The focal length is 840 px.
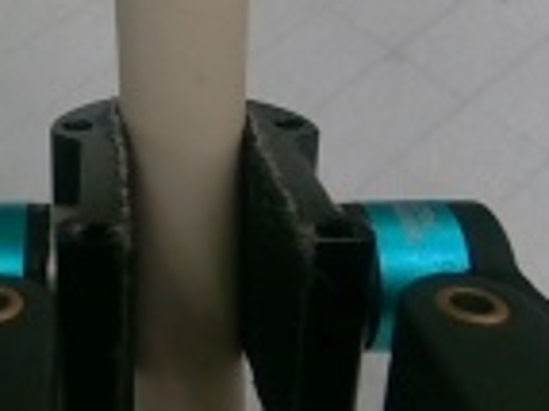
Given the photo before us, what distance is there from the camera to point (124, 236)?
74 millimetres

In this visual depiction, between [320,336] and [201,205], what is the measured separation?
2.0 centimetres

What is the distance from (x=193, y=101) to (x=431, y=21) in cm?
12.5

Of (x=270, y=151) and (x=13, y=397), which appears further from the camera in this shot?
(x=270, y=151)

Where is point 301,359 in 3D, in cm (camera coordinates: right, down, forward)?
(0.2, 1.4, 8.0)

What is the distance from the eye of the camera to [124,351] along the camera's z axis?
0.08m

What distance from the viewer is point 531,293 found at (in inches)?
3.21

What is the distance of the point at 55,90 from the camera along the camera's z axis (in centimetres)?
18.0

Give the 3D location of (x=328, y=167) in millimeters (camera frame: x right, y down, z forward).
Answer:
(10, -8, 173)

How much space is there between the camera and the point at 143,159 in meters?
0.09

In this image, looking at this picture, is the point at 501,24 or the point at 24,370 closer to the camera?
the point at 24,370

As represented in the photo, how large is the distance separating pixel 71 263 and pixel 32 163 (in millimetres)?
102

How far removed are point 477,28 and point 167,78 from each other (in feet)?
0.43

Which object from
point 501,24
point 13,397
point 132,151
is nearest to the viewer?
point 13,397

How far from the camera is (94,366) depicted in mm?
75

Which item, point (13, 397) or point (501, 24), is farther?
point (501, 24)

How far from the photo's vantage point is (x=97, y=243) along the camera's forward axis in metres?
0.07

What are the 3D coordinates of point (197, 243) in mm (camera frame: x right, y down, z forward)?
(-9, 4, 92)

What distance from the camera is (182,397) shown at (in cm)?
9.4

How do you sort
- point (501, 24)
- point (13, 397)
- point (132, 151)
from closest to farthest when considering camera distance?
point (13, 397) < point (132, 151) < point (501, 24)

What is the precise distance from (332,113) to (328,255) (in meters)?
0.11

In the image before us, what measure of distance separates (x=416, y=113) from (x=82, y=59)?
0.07 m

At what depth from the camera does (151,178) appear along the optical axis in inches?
3.50
